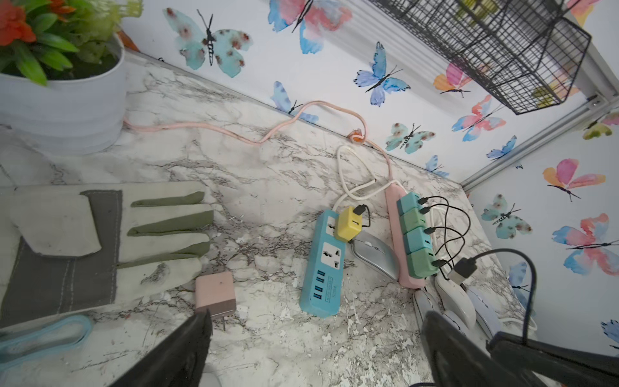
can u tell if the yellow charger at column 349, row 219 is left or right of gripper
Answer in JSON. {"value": "right"}
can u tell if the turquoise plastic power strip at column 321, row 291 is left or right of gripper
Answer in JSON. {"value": "right"}
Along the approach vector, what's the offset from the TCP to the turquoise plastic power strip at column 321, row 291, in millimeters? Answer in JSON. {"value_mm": 156}
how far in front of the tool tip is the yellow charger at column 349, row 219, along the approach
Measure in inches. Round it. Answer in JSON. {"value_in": 9}
